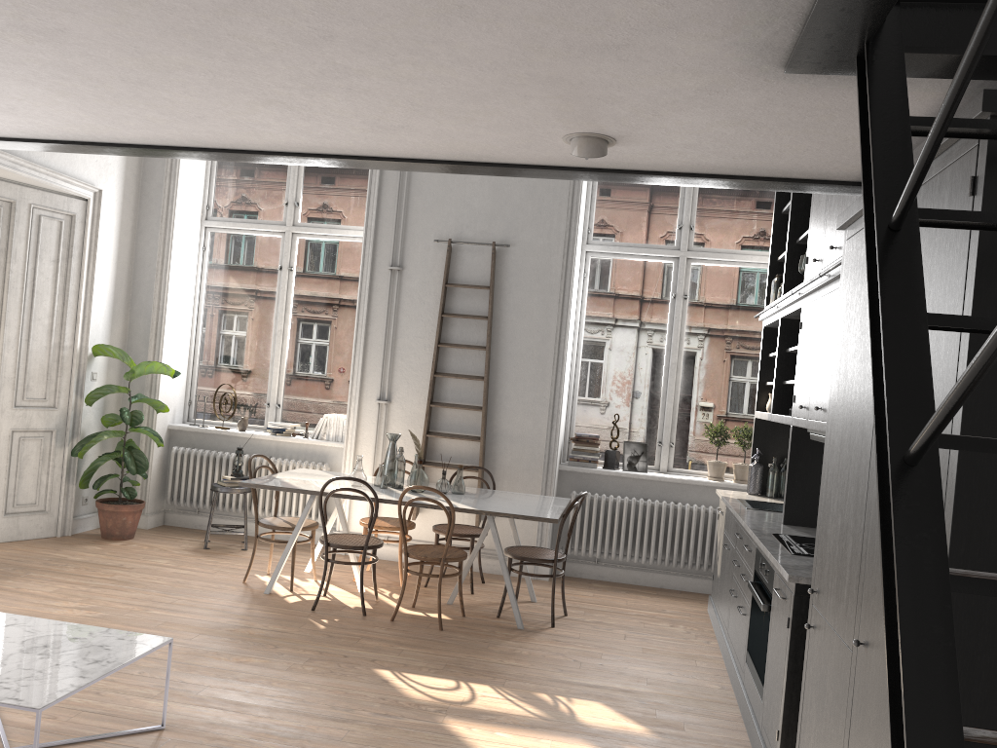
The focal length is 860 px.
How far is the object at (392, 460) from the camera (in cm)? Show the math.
Edges: (392, 432), (388, 487)
Actual size ≈ 40.9 cm
Size in the image = √((392 - 388)² + (487 - 432)²) = 55 px
Distance from the camera = focal length × actual size / size in the image = 860 × 40.9 / 55 = 639.5 cm
